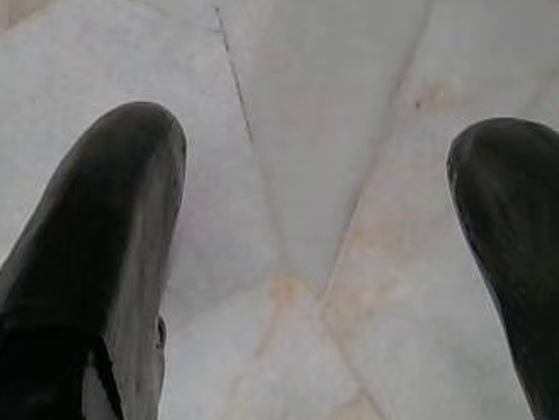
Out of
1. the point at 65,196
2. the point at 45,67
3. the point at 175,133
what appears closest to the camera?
the point at 65,196

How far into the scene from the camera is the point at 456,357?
2.290ft

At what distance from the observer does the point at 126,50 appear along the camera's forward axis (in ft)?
2.045

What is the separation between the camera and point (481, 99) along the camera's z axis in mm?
675

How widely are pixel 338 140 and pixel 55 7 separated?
0.958ft

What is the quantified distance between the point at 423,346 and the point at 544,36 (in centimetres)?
32.1

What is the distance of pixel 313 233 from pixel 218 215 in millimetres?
92

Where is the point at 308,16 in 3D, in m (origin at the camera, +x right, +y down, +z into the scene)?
(0.027, -0.183, 0.642)

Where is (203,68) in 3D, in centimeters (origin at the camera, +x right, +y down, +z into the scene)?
(-7.2, -13.2, 63.5)

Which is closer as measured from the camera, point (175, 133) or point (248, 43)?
point (175, 133)

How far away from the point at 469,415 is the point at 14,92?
53.3 centimetres

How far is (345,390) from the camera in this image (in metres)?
0.688

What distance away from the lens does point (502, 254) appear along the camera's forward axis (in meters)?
0.089

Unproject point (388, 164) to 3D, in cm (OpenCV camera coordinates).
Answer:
(10.3, -4.5, 66.8)

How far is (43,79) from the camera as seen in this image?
61.6 centimetres

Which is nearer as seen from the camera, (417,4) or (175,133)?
(175,133)

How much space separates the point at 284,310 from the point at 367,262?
0.091 metres

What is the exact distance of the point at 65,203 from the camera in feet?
0.228

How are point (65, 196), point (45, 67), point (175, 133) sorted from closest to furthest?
1. point (65, 196)
2. point (175, 133)
3. point (45, 67)

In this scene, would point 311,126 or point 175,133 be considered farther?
point 311,126

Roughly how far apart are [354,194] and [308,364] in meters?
0.168

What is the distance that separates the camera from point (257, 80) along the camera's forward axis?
2.108ft

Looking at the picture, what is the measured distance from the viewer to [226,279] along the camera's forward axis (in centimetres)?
66.1
